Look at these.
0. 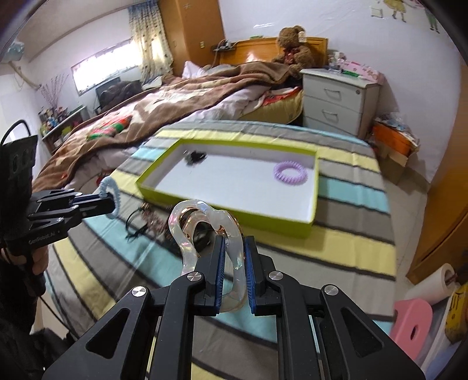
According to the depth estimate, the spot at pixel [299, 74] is 86 centimeters from the camera.
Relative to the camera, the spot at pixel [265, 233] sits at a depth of 22 centimeters.
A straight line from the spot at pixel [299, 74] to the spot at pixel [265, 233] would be 108 centimeters long.
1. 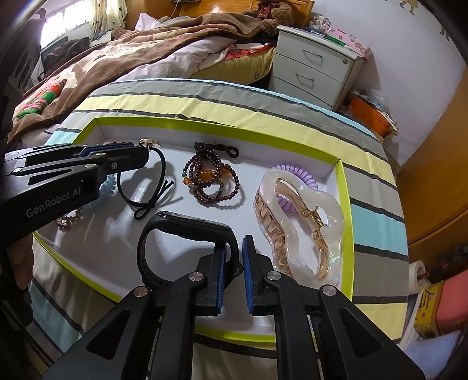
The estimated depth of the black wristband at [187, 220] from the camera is 10 centimeters.
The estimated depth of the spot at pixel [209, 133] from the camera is 16 centimeters.
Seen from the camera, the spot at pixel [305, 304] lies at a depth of 6 centimeters.
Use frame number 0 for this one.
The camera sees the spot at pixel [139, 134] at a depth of 65 centimeters.
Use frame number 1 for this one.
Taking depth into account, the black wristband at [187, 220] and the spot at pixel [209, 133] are 9 centimeters apart.
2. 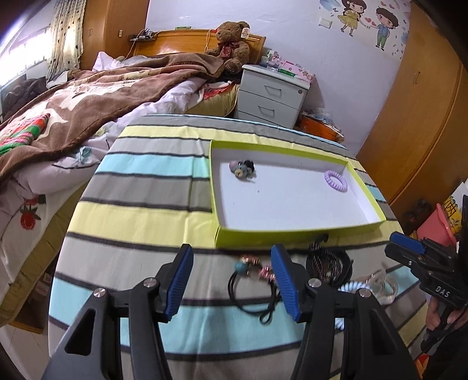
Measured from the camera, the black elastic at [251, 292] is 15 centimeters away.
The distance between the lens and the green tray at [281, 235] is 17 centimeters.
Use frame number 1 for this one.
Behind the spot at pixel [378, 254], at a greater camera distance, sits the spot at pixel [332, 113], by 11 centimeters.
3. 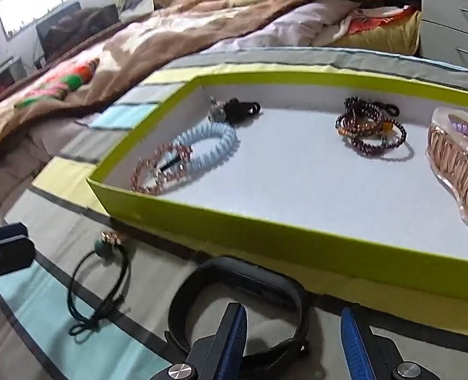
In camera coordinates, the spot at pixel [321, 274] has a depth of 13 centimeters.
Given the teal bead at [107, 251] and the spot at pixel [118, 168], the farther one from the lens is the spot at pixel [118, 168].
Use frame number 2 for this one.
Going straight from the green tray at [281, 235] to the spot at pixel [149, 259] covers 13 centimeters.
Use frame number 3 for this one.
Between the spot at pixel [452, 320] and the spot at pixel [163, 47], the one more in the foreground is the spot at pixel [452, 320].
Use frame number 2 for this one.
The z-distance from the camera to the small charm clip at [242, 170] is 23 centimeters.
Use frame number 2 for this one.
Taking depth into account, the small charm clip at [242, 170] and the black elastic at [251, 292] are 15 centimeters apart.
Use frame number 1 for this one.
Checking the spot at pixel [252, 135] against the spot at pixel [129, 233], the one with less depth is the spot at pixel [129, 233].
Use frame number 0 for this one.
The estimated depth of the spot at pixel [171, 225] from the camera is 13 centimeters.
